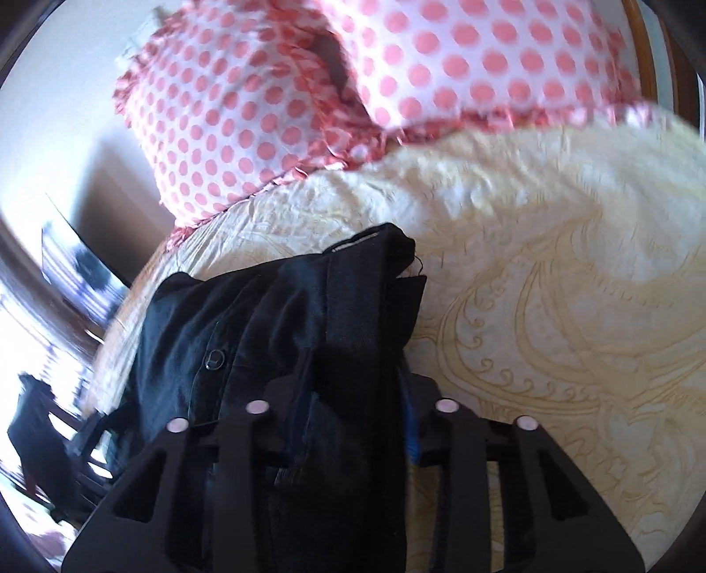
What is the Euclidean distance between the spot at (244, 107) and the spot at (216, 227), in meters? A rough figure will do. 0.21
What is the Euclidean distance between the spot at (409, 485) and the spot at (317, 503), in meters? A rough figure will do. 0.04
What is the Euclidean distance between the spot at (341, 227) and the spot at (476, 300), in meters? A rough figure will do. 0.14
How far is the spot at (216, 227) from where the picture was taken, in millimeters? 418
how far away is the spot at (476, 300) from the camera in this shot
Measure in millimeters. 136
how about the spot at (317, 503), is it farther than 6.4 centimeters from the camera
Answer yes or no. yes
